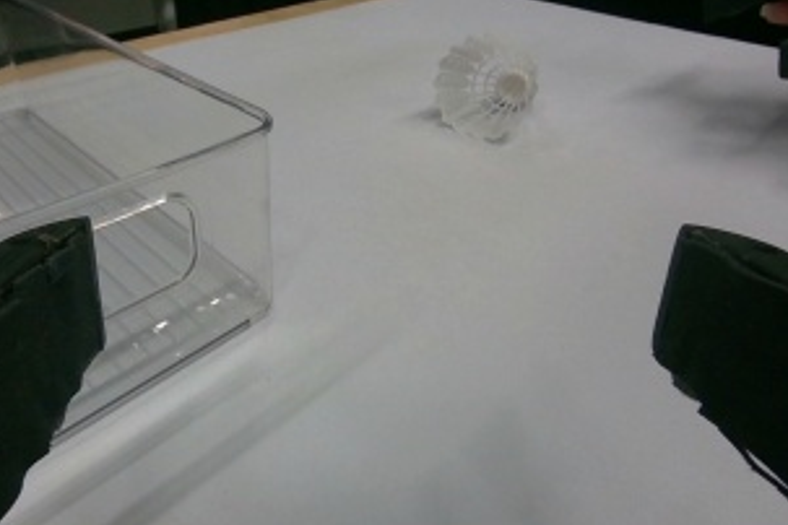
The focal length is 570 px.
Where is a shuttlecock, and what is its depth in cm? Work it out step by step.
Position in the image: (485, 89)
Opposite edges: (437, 66), (526, 110)
Span in pixels = √((526 − 437)² + (110 − 66)²) = 99 px
Actual span ≈ 6.2 cm
Distance = focal length × actual span ÷ span in pixels = 570 × 6.2 ÷ 99 = 35.7 cm
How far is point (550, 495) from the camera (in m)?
0.160
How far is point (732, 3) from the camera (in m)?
0.373
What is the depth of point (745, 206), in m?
0.291
